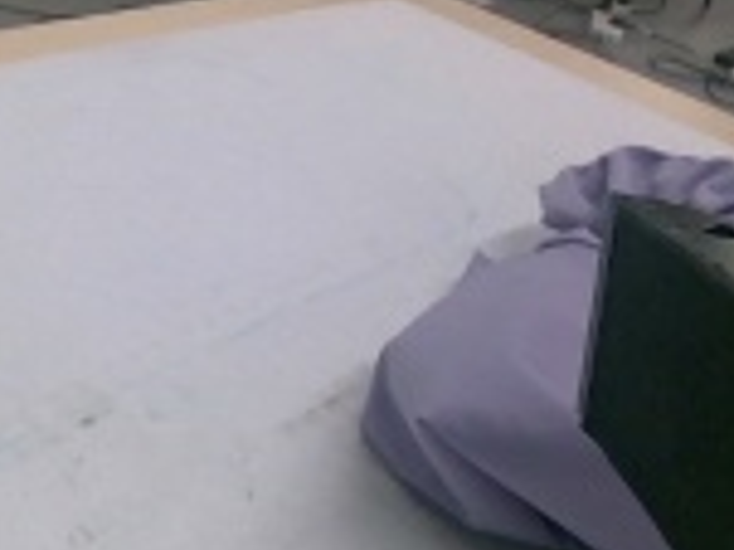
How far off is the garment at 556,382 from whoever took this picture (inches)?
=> approximately 11.0 in
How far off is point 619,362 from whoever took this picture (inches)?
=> approximately 4.4 in
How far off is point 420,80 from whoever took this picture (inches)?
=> approximately 22.5 in
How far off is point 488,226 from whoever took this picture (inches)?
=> approximately 17.5 in
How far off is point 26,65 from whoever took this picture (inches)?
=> approximately 18.4 in
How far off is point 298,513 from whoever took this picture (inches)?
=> approximately 10.9 in
